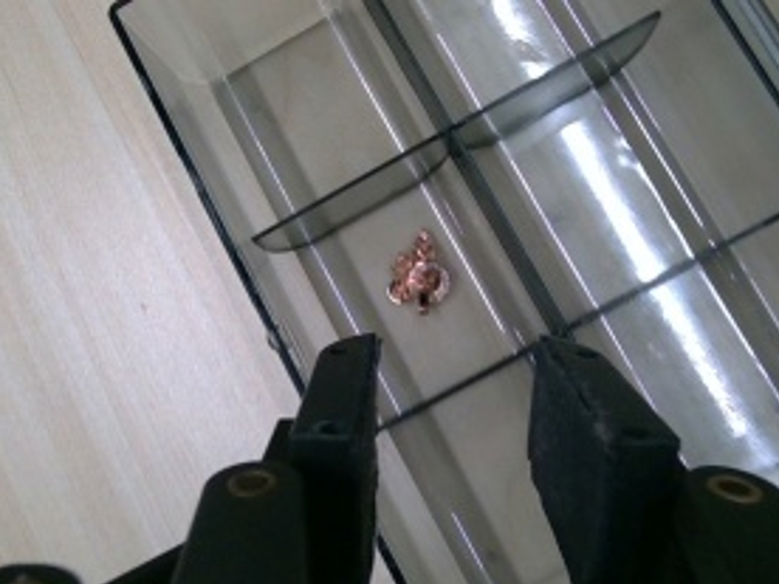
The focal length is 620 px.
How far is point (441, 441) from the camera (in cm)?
17.8
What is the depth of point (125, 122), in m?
0.20
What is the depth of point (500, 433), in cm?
17.7
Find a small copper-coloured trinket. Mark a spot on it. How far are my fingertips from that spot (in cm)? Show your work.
Where the fingertips would meet: at (442, 373), depth: about 11.2 cm
Small copper-coloured trinket: at (419, 275), depth: about 18.0 cm
Ahead = object depth - fingertip depth = 18.0 - 11.2 = 6.8 cm
Right of the fingertips: about -0.2 cm
Down from the fingertips: about -2.5 cm
Straight-line distance = sqrt(ahead^2 + right^2 + down^2) = sqrt(6.8^2 + (-0.2)^2 + (-2.5)^2) = 7.2 cm
